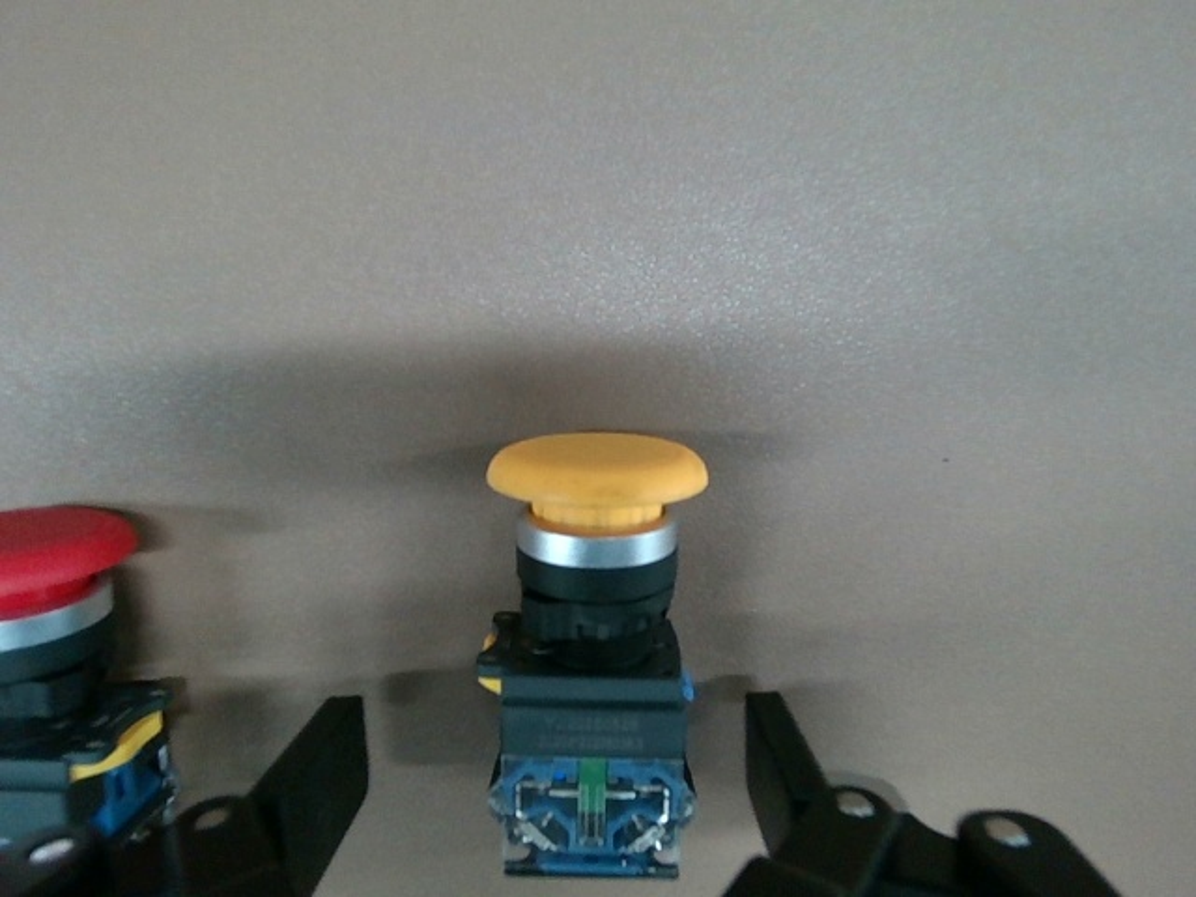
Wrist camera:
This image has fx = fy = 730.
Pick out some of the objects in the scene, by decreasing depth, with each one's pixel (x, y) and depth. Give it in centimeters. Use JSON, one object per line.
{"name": "red push button switch", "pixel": [51, 557], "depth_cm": 13.0}
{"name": "yellow push button switch", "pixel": [593, 483], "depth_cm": 12.7}

